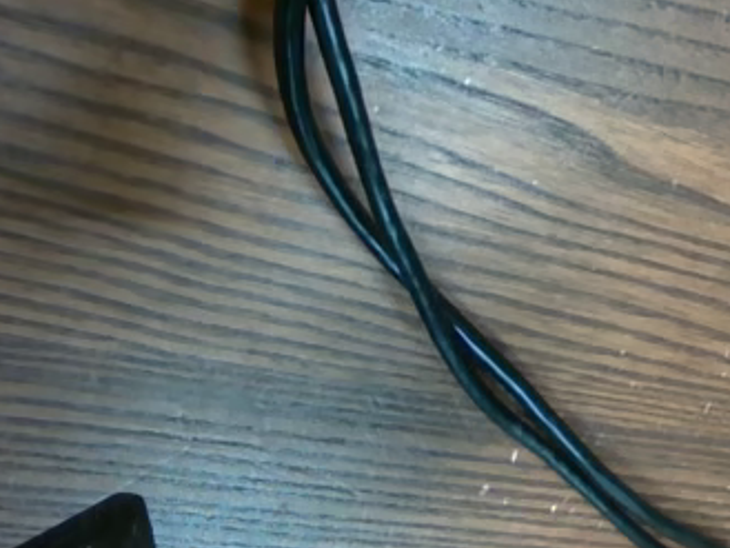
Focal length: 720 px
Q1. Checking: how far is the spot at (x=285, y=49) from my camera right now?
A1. 13.6 centimetres

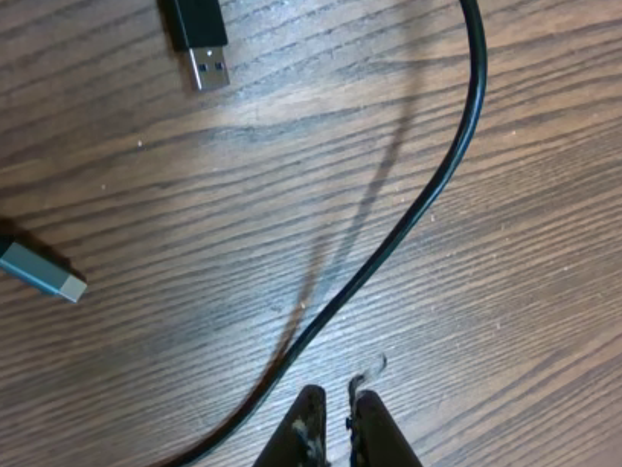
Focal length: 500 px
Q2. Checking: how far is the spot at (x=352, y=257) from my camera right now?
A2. 20.3 centimetres

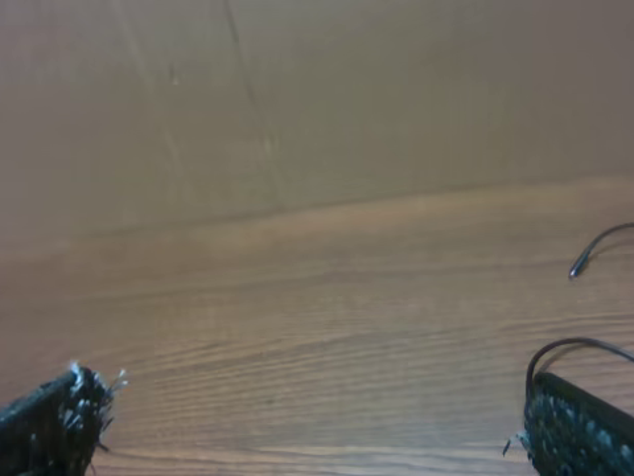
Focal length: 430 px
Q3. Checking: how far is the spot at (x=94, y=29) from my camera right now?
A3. 53.9 centimetres

